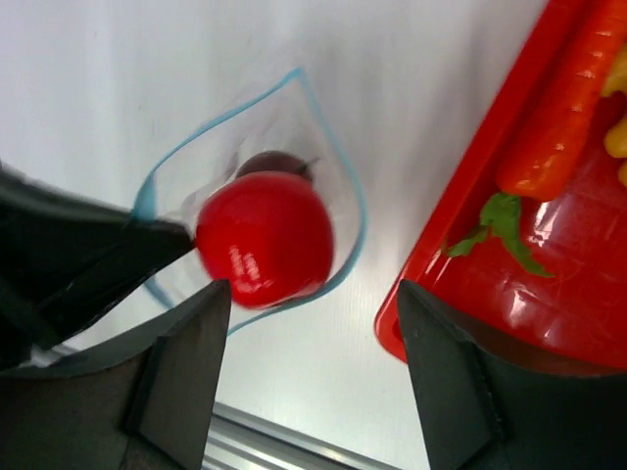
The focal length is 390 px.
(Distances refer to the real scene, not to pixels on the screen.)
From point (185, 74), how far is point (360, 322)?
30.2 centimetres

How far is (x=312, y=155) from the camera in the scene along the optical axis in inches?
13.48

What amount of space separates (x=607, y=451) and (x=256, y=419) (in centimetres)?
43.4

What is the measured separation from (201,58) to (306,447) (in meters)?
0.42

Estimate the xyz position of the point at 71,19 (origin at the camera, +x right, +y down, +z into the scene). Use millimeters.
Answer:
(-294, -263, 452)

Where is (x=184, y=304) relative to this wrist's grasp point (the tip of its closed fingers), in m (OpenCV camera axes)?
(-0.039, 0.001, -0.032)

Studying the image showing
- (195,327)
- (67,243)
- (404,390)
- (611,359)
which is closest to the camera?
(195,327)

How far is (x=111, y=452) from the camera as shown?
67mm

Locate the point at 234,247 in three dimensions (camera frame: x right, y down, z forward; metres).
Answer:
(-0.041, 0.004, 0.192)

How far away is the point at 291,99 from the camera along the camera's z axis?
34.1 cm

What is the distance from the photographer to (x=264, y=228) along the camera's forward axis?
0.626 feet

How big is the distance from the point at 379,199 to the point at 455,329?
236 millimetres

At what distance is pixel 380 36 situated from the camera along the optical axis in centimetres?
29.9

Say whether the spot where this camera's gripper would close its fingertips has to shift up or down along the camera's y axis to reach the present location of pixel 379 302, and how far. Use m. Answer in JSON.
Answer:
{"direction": "down", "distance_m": 0.036}

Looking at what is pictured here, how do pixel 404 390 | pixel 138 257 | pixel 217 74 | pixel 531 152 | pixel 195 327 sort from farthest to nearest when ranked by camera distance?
pixel 217 74 > pixel 404 390 > pixel 531 152 > pixel 138 257 > pixel 195 327

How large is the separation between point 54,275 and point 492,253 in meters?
0.28

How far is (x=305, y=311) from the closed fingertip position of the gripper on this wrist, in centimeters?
23.2

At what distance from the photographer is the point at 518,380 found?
61 millimetres

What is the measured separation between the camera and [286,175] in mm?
213

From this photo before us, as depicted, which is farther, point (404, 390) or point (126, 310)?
point (126, 310)

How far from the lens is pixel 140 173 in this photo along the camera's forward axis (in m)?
0.44

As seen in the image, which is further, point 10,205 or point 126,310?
point 126,310

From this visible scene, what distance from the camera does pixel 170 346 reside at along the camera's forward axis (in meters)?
0.09

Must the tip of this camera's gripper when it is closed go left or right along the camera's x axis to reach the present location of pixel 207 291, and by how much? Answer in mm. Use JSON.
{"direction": "left", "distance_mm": 36}

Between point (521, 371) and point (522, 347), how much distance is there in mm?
23

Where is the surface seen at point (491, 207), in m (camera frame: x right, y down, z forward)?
(0.114, -0.021, 0.251)
